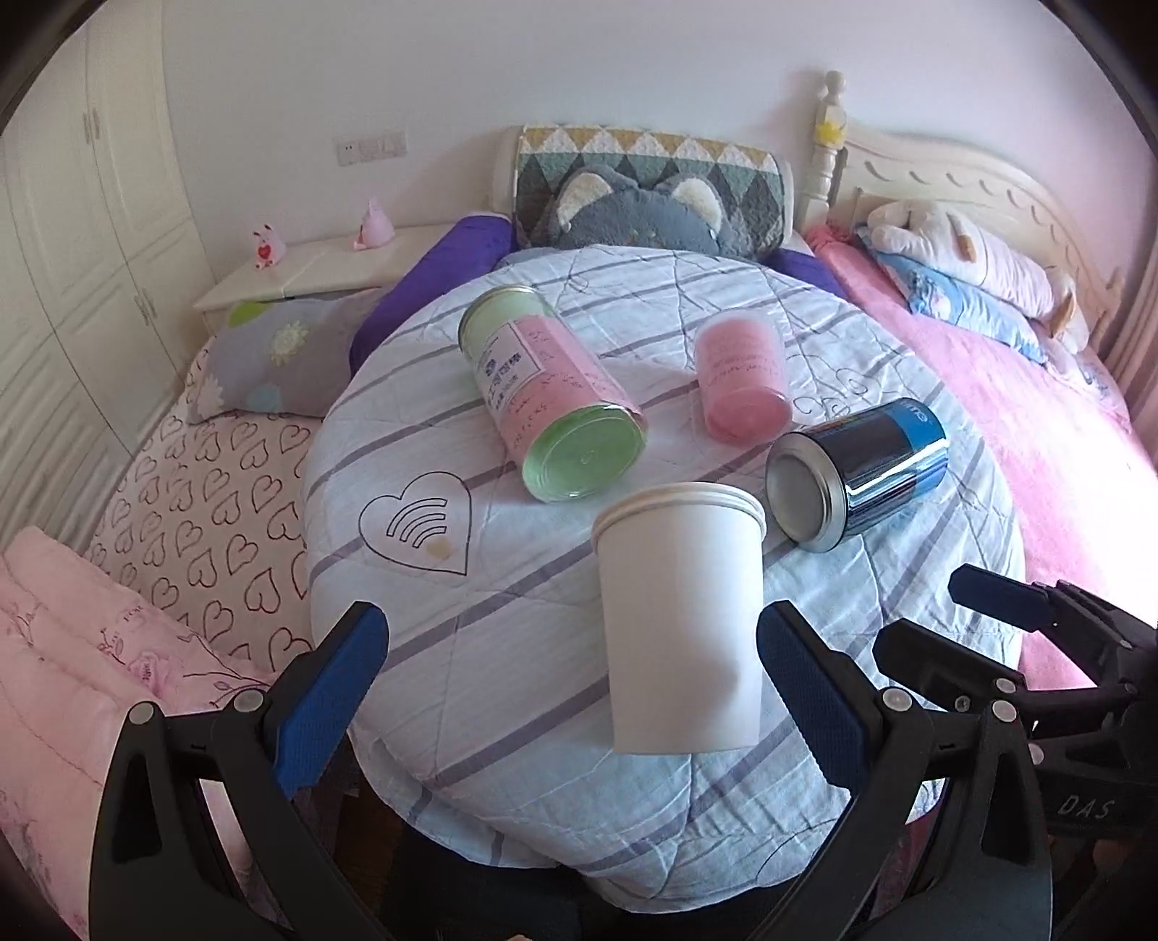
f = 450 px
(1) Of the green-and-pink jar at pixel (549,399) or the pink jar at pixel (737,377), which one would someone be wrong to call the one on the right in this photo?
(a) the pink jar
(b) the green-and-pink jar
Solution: b
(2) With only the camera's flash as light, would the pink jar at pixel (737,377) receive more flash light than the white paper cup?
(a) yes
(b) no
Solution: b
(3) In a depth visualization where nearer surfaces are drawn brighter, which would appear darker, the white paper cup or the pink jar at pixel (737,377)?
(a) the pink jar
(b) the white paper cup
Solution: a
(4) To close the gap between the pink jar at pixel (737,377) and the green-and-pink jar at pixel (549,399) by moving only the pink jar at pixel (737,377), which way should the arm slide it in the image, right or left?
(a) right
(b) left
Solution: b
